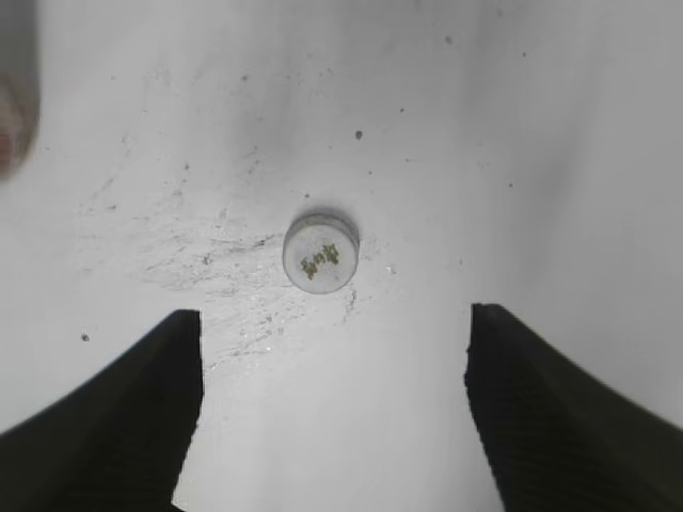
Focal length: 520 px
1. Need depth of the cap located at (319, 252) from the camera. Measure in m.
0.20 metres
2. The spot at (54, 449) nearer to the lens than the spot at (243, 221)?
Yes
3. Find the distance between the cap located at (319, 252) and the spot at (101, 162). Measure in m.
0.09 metres
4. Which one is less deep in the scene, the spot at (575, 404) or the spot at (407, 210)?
The spot at (575, 404)
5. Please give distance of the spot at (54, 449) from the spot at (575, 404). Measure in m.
0.07 metres
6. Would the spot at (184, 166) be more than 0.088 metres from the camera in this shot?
Yes
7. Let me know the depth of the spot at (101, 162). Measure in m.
0.20 metres
